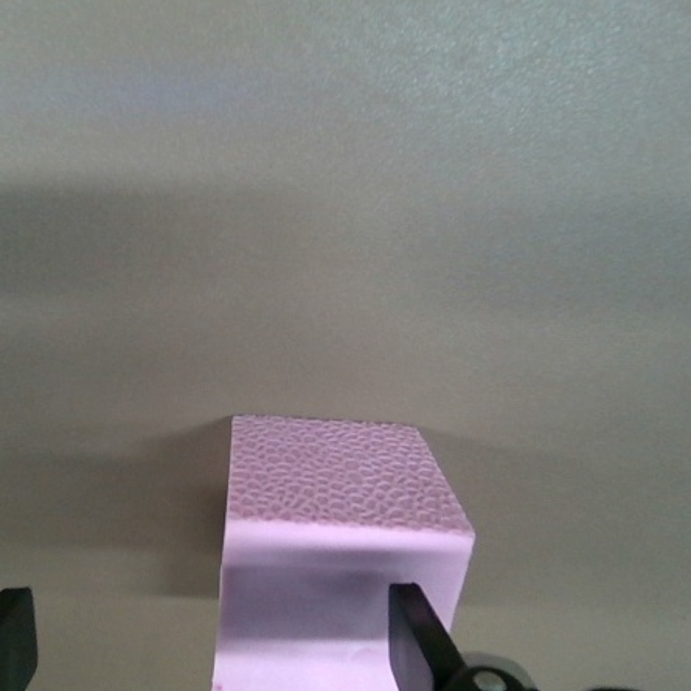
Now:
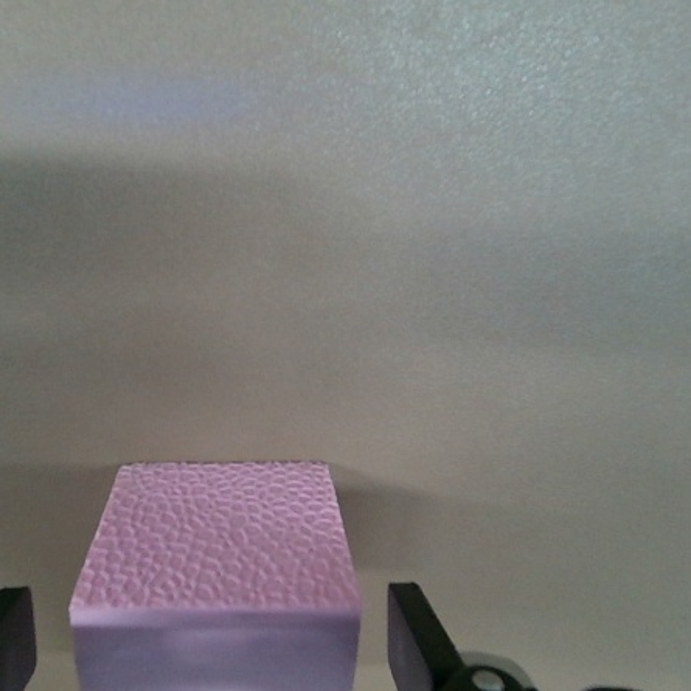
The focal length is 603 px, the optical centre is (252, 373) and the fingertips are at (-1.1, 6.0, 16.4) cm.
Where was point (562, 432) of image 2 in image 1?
[605, 400]
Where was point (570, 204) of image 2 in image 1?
[598, 200]
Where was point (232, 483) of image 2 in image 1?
[337, 436]
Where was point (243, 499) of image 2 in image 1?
[350, 448]
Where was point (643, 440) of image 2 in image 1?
[679, 404]
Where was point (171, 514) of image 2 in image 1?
[292, 456]
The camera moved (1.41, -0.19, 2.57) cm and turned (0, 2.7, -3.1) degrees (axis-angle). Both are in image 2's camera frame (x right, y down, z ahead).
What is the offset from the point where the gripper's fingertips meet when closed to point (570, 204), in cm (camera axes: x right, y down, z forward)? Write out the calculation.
Same point in image 1: (598, 200)
Lens distortion: small
Corrected for the turn = (598, 200) rotated by (0, -2.7, 3.1) degrees = (570, 222)
Parallax in y = 222 - 204 = 18 px
Pixels from centre = 222 - 373 = -151 px
Depth = (focal length * move down - pixels from centre * move ahead) / parallax = (603 * (-0.19) - (-151) * 2.57) / 18 = (-114.57 - (-388.07)) / 18 = 273.5 / 18 = 15.2 cm
Right of the camera = (x - centre x) * depth / focal length = (570 - 252) * 15.2 / 603 = 8.0 cm
Down from the camera = (y - centre y) * depth / focal length = (204 - 373) * 15.2 / 603 = -4.3 cm
From the fingertips = (right, down, depth) - fingertips = (8.0, -4.3, 15.2) - (-1.1, 6.0, 16.4) = (9.1, -10.3, -1.2) cm
Between the fingers? no
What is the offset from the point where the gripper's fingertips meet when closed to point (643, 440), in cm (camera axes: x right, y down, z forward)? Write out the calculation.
Same point in image 1: (679, 404)
Lens distortion: small
Corrected for the turn = (679, 404) rotated by (0, -2.7, 3.1) degrees = (635, 425)
Parallax in y = 425 - 440 = -15 px
Pixels from centre = 425 - 373 = 52 px
Depth = (focal length * move down - pixels from centre * move ahead) / parallax = (603 * (-0.19) - 52 * 2.57) / (-15) = (-114.57 - 133.64) / (-15) = -248.21 / (-15) = 16.5 cm
Right of the camera = (x - centre x) * depth / focal length = (643 - 252) * 16.5 / 603 = 10.7 cm
Down from the camera = (y - centre y) * depth / focal length = (440 - 373) * 16.5 / 603 = 1.8 cm
From the fingertips = (right, down, depth) - fingertips = (10.7, 1.8, 16.5) - (-1.1, 6.0, 16.4) = (11.8, -4.2, 0.1) cm
Between the fingers? no
